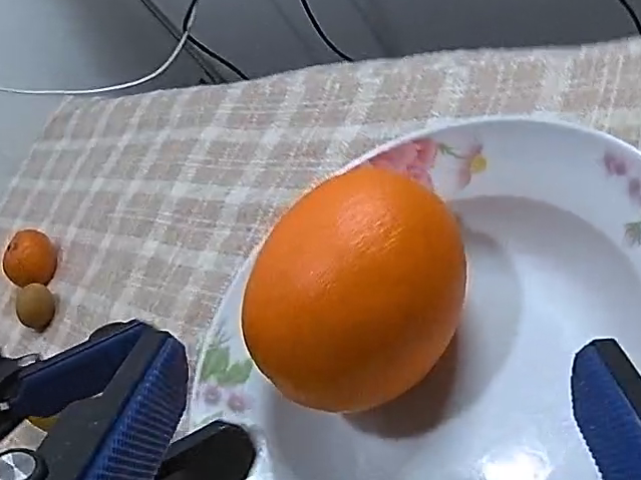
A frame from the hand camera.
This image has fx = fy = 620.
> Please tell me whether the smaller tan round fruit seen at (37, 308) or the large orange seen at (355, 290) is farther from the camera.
smaller tan round fruit
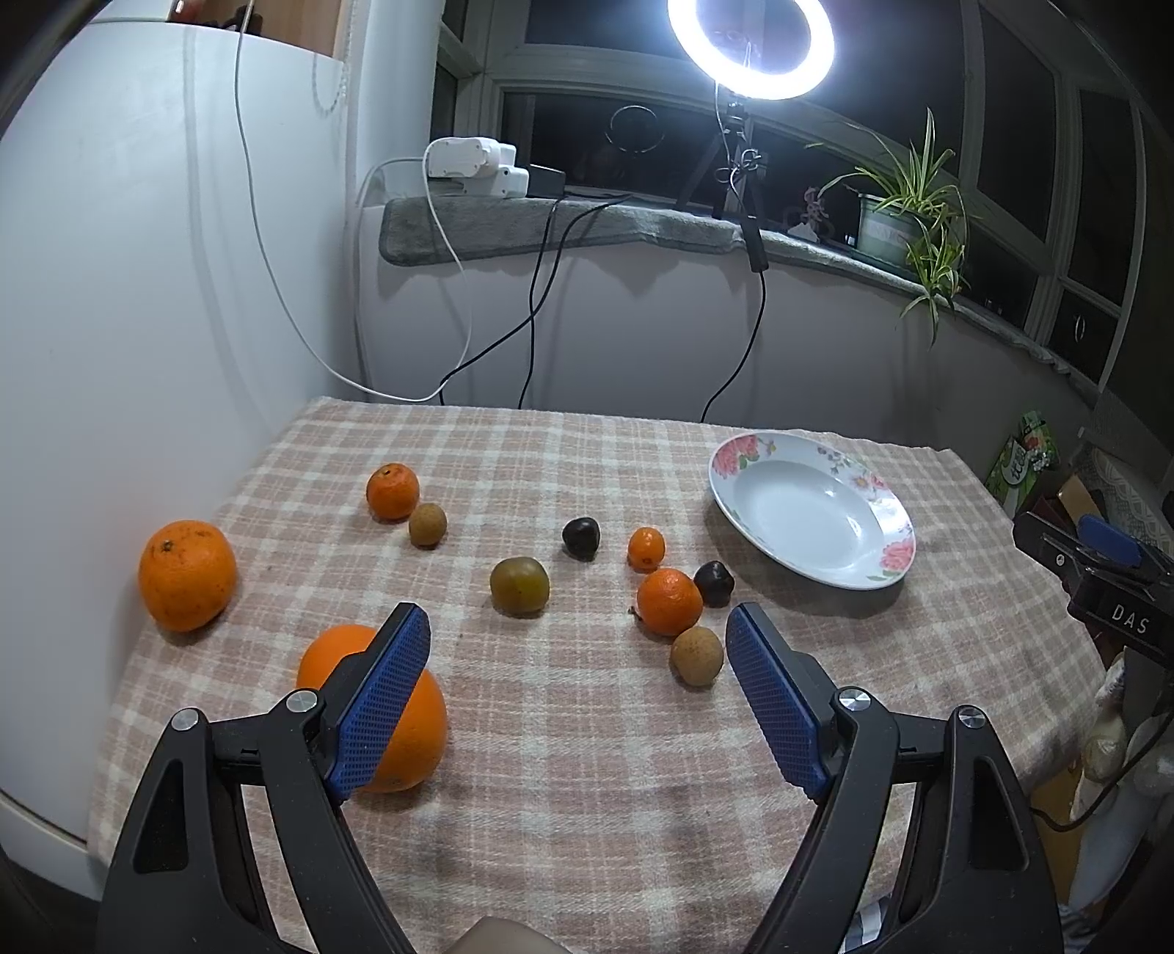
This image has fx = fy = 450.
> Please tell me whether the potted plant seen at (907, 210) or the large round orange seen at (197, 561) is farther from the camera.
potted plant
